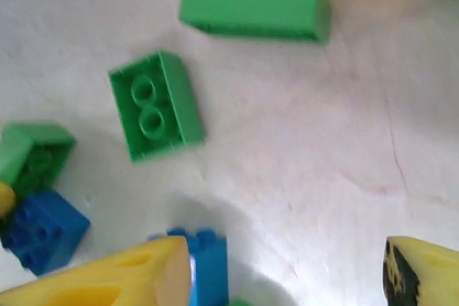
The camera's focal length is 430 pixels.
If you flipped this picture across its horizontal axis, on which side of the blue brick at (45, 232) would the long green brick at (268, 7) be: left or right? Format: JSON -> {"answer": "right"}
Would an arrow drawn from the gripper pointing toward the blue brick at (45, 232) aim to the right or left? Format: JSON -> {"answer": "left"}
